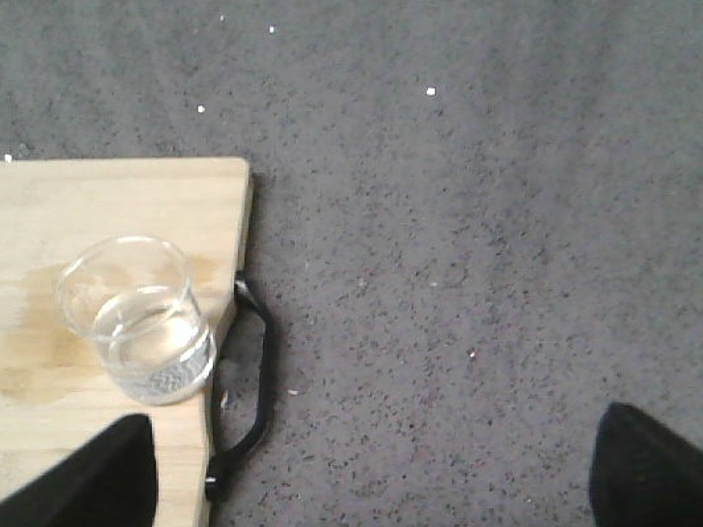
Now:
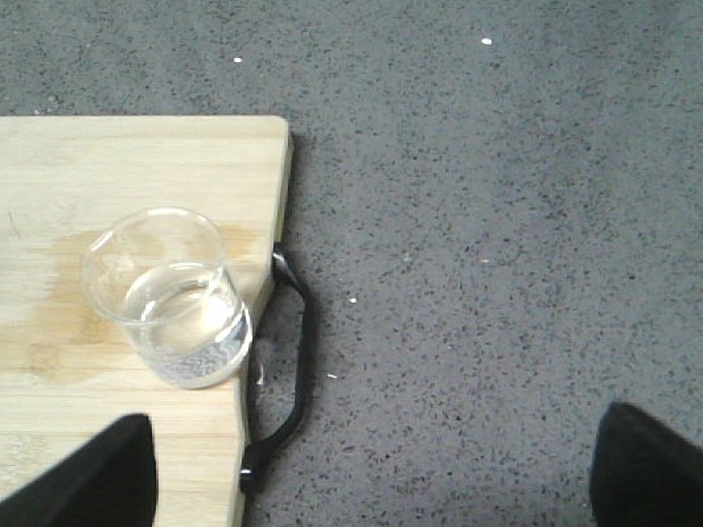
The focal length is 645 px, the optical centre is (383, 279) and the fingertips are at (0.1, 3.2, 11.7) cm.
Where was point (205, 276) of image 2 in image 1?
[170, 299]
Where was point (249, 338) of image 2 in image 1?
[213, 358]
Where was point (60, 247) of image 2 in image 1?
[30, 279]
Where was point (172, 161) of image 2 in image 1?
[139, 199]
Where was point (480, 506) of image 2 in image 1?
[432, 505]
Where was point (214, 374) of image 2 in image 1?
[180, 391]
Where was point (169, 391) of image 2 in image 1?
[137, 408]
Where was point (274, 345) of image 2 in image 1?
[237, 365]
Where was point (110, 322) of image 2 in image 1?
[80, 345]
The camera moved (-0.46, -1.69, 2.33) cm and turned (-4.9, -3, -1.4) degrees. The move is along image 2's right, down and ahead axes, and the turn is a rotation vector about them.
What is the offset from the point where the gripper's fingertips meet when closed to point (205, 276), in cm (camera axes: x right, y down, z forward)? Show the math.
Same point in image 1: (170, 299)
Lens distortion: small
Corrected for the turn = (170, 299) rotated by (4.9, 3, 1.4) degrees = (207, 239)
Disparity in y = 239 − 276 = -37 px
Pixels from centre = 239 − 279 = -40 px
Depth = (focal length × move down − pixels from centre × move ahead) / disparity = (645 × (-1.69) − (-40) × 2.33) / (-37) = (-1090.05 − (-93.2)) / (-37) = -996.85 / (-37) = 26.9 cm
Right of the camera = (x − centre x) × depth / focal length = (205 − 383) × 26.9 / 645 = -7.4 cm
Down from the camera = (y − centre y) × depth / focal length = (276 − 279) × 26.9 / 645 = -0.1 cm
Offset = (right, down, depth) − fingertips = (-7.4, -0.1, 26.9) − (0.1, 3.2, 11.7) = (-7.5, -3.3, 15.2) cm
Would the fingertips close on that exact spot? no
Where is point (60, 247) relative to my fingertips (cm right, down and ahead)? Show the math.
Same point in image 1: (30, 279)
Lens distortion: small
Corrected for the turn = (30, 279) rotated by (4.9, 3, 1.4) degrees = (72, 216)
Disparity in y = 216 − 247 = -31 px
Pixels from centre = 216 − 279 = -63 px
Depth = (focal length × move down − pixels from centre × move ahead) / disparity = (645 × (-1.69) − (-63) × 2.33) / (-31) = (-1090.05 − (-146.79)) / (-31) = -943.26 / (-31) = 30.4 cm
Right of the camera = (x − centre x) × depth / focal length = (60 − 383) × 30.4 / 645 = -15.2 cm
Down from the camera = (y − centre y) × depth / focal length = (247 − 279) × 30.4 / 645 = -1.5 cm
Offset = (right, down, depth) − fingertips = (-15.2, -1.5, 30.4) − (0.1, 3.2, 11.7) = (-15.3, -4.7, 18.7) cm
Would the fingertips close on that exact spot? no
